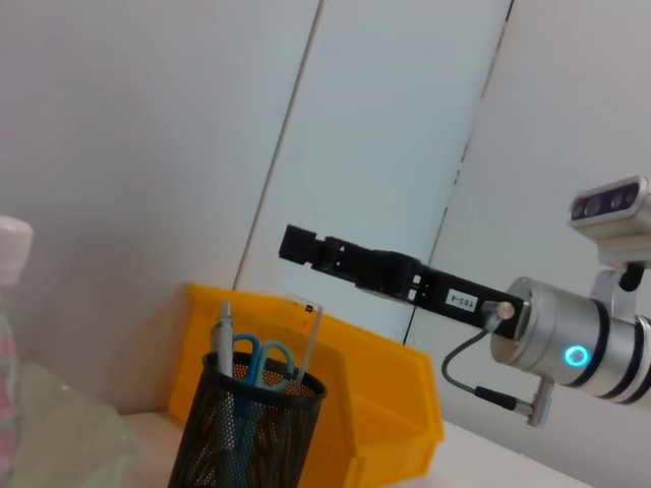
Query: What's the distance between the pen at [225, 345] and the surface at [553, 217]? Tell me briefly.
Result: ~59.1 cm
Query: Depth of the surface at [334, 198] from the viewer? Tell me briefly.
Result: Around 69.2 cm.
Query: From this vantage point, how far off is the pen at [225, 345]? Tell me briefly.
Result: Its depth is about 39.8 cm.
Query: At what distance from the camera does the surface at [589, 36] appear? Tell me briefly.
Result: Roughly 84.4 cm.
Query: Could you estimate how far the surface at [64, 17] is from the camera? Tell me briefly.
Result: Somewhere near 42.1 cm.
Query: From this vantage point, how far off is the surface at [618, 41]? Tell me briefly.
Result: Roughly 82.5 cm.
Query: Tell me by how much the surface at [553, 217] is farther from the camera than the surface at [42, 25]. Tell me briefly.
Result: The surface at [553, 217] sits 42.9 cm further back.
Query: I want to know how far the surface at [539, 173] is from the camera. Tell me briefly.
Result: Estimated at 85.6 cm.
